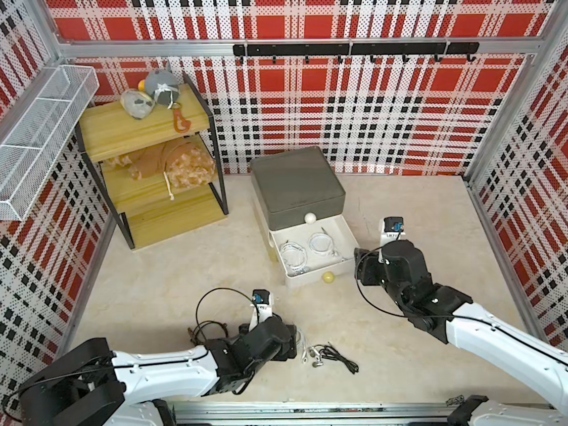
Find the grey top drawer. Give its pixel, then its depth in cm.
(294, 186), 92.3 cm
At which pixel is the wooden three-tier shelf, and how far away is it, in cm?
(160, 168), 92.3 cm
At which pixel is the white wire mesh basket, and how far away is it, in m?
(6, 190), 0.694 m
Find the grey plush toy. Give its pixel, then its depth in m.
(162, 85), 0.876 m
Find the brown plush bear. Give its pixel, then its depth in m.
(186, 162), 0.901 m
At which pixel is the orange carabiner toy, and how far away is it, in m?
(181, 125), 0.871 m
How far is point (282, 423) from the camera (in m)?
0.79
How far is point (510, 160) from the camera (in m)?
1.09
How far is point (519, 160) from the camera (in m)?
1.04
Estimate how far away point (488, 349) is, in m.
0.52
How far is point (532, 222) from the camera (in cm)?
98.9
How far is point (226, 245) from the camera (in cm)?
107.1
